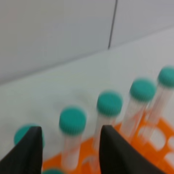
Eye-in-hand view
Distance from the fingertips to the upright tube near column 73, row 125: 1.5 in.
